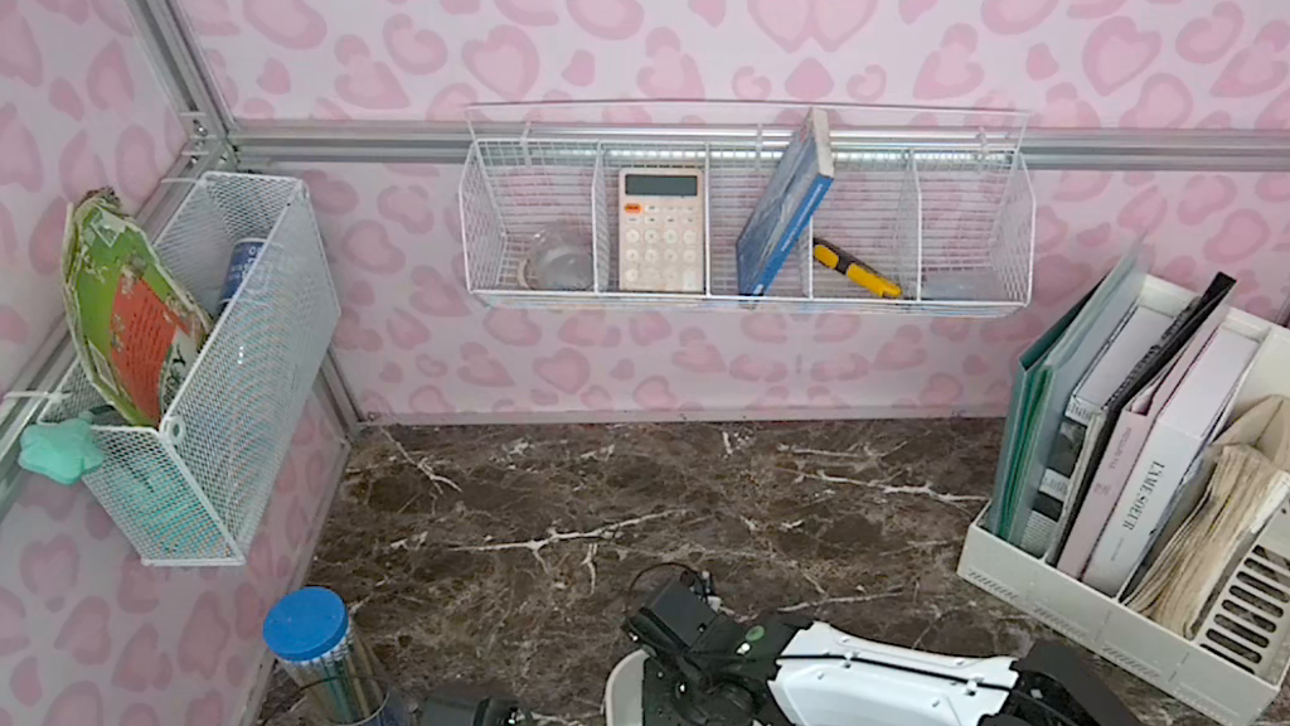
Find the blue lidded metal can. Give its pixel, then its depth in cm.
(313, 637), 78.4 cm
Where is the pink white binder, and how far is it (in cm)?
(1155, 443), 87.1 cm
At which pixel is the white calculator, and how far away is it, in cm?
(662, 209), 96.9 cm
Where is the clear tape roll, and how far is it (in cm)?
(548, 265), 95.7 cm
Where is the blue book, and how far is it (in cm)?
(794, 197), 89.4 cm
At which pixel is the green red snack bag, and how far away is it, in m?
(134, 319), 0.768 m
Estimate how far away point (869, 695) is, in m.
0.62
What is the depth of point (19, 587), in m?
0.73
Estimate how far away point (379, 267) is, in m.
1.11
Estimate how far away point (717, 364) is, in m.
1.22
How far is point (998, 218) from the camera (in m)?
1.02
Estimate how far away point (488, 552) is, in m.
1.11
